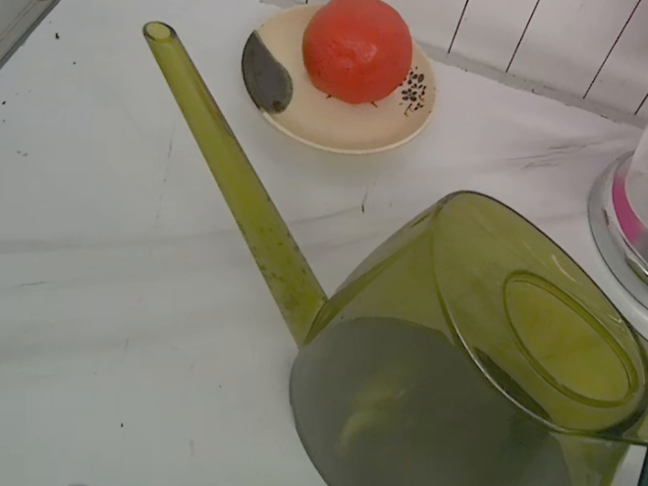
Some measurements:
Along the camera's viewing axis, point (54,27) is 0.505 m out.
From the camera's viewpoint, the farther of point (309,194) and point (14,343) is point (309,194).
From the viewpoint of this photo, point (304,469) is 0.371 m away.
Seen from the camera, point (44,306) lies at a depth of 0.388 m.
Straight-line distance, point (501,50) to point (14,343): 0.434 m.
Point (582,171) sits 0.528 m from the camera.
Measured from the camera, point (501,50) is 0.573 m away.
